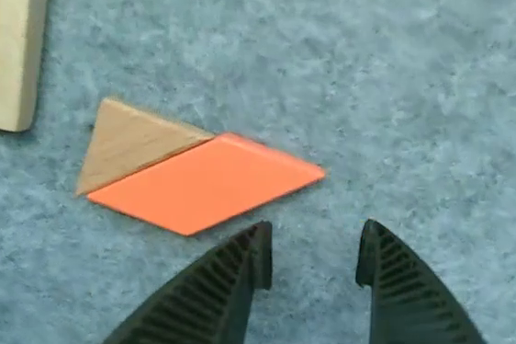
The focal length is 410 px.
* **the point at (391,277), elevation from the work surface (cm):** 4.1
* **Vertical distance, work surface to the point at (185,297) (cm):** 5.1
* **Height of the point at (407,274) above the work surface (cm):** 4.1
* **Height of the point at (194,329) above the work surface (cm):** 6.0
